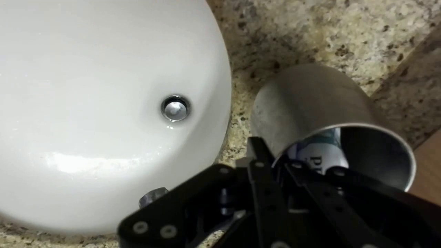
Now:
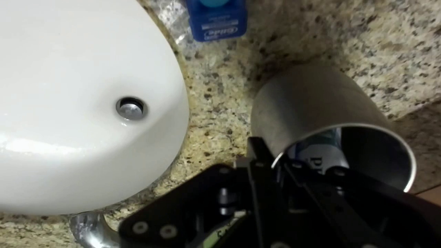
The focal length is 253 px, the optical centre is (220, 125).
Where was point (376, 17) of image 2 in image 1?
out of view
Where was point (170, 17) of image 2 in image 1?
out of view
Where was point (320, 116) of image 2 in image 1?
moved
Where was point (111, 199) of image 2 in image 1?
hidden
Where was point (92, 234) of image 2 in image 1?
hidden
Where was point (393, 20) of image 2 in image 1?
out of view
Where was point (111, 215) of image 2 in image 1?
hidden
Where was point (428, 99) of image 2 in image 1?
out of view
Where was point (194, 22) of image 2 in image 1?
out of view
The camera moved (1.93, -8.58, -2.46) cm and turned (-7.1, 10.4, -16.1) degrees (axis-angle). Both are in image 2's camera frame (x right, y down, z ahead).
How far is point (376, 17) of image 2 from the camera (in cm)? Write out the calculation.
Match in image 1: out of view, so can't triangulate
Depth ≈ 20.2 cm
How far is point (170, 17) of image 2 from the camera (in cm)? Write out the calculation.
Match in image 1: out of view, so can't triangulate
Depth ≈ 19.0 cm
